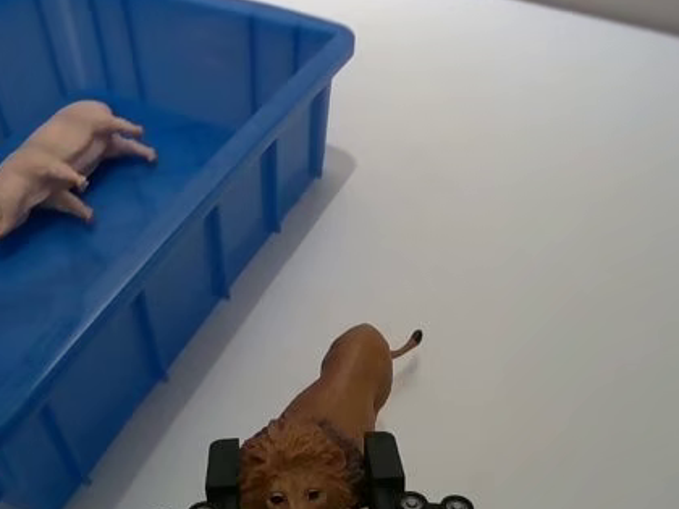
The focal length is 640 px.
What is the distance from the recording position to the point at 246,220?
0.263 m

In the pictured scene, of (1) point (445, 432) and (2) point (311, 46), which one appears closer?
(1) point (445, 432)

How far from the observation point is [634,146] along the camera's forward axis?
1.218ft

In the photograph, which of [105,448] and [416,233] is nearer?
[105,448]

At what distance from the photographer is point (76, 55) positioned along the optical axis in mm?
354

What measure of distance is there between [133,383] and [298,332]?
7.3 cm

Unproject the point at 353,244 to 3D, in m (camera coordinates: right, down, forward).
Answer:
(0.006, -0.004, 0.299)

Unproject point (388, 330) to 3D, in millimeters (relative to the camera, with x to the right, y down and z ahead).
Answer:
(20, 32, 264)

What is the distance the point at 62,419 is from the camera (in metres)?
0.175

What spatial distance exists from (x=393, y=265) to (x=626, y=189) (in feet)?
0.455

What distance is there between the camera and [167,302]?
216 millimetres

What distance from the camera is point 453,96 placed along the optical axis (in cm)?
39.9

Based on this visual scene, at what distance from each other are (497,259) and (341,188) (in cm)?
8.5

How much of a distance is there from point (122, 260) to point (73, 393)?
41mm

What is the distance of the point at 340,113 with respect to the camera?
0.377m

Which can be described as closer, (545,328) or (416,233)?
(545,328)

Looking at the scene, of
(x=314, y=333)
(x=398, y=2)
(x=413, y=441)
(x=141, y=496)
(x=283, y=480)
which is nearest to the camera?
(x=283, y=480)

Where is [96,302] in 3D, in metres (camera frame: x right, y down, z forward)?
(-0.068, 0.013, 0.171)

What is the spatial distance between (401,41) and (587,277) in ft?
0.739

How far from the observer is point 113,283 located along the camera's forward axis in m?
0.176

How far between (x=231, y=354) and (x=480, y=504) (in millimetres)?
106

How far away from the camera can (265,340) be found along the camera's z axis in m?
0.255

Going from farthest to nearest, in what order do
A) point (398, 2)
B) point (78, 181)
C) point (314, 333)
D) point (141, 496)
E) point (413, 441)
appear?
point (398, 2) → point (78, 181) → point (314, 333) → point (413, 441) → point (141, 496)
